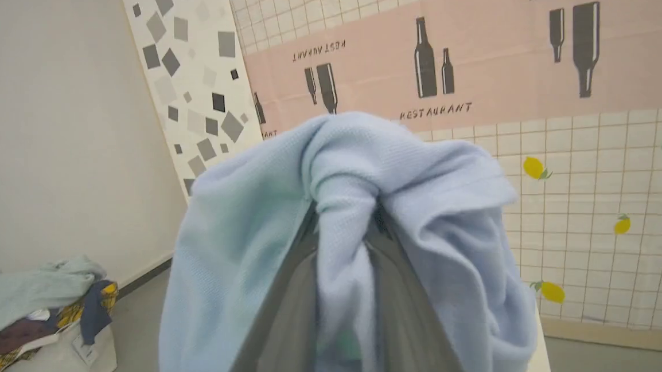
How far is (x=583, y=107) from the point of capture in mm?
573

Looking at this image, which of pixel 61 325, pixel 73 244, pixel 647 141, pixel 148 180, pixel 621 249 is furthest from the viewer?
pixel 148 180

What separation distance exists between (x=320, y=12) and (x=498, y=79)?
1.577ft

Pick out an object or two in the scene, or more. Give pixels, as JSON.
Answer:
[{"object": "garment", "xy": [445, 213]}]

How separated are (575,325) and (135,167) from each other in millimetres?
1890

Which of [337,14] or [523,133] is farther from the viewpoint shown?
[337,14]

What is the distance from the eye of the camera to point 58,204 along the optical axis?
3.850ft

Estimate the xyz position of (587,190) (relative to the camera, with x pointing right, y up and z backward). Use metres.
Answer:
(0.590, -0.010, -0.618)

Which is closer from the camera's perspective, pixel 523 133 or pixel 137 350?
pixel 523 133

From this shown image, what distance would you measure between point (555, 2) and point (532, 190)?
1.348 ft

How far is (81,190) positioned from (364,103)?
133.2 cm

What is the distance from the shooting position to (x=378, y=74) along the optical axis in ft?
2.399

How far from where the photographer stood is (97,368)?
925 mm

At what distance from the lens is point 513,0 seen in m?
0.563

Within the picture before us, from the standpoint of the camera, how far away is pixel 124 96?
1.381m

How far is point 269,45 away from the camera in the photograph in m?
0.831

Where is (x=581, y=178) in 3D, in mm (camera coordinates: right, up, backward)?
(575, 17, -615)

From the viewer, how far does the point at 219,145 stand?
1.061 meters
